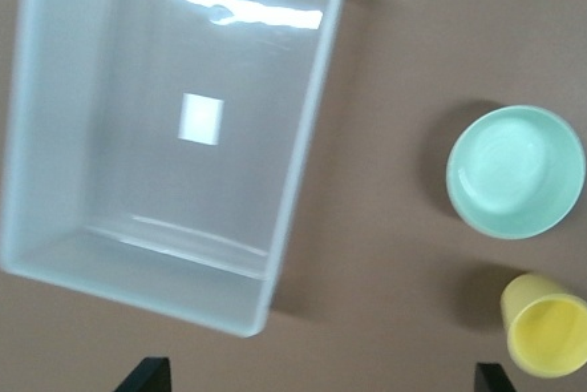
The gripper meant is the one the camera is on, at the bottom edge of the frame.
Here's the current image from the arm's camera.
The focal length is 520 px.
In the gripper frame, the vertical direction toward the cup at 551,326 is down.
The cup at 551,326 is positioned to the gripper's right.
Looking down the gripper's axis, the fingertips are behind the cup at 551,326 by 0.331 m.
